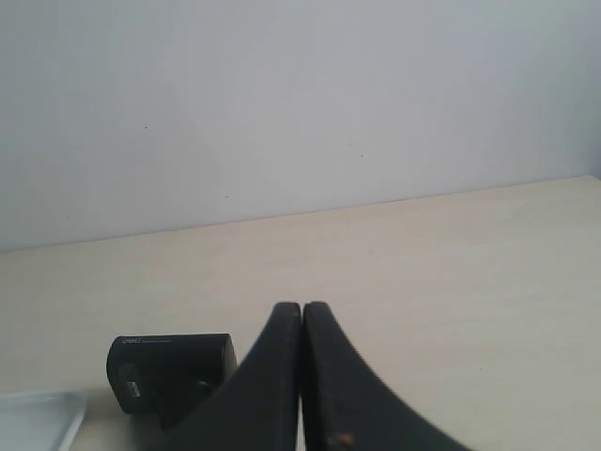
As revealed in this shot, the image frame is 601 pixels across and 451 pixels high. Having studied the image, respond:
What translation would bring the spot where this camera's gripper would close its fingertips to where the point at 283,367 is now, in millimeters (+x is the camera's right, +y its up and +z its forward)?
(-2, 3, -36)

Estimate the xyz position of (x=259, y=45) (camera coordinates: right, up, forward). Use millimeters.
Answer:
(-51, 207, 594)

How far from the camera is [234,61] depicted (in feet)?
1.976

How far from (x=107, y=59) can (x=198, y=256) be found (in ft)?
0.915

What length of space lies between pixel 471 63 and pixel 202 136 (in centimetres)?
37.5

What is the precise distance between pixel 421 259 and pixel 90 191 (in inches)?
18.81

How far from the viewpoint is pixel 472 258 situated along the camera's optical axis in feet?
1.759

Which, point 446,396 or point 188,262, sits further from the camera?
point 188,262

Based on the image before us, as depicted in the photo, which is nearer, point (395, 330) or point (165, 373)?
point (165, 373)

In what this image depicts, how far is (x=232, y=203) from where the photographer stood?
2.300 ft

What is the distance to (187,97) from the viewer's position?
0.623 meters

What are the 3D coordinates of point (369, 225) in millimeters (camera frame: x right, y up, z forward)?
(98, -25, 647)

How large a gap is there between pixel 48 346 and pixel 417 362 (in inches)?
14.82

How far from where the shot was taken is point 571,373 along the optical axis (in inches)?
14.61

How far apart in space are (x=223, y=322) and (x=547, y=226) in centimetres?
41.1

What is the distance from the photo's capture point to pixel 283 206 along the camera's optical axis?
0.706 m

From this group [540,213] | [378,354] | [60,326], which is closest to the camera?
[378,354]

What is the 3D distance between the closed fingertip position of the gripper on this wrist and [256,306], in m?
0.396

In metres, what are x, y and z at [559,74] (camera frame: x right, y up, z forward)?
(0.346, 0.177, 0.623)

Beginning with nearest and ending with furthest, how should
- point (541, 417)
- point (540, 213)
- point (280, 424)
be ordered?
1. point (280, 424)
2. point (541, 417)
3. point (540, 213)

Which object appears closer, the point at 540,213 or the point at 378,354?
the point at 378,354

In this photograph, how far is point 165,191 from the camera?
68.7 centimetres

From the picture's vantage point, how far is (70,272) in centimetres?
63.5

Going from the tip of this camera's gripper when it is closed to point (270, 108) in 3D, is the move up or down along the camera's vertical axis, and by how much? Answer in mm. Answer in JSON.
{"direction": "up", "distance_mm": 167}

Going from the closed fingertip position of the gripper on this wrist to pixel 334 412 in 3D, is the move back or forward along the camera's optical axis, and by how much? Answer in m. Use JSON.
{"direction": "back", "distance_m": 0.050}

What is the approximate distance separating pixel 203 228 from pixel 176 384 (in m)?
0.373

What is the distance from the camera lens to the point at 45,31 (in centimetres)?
57.9
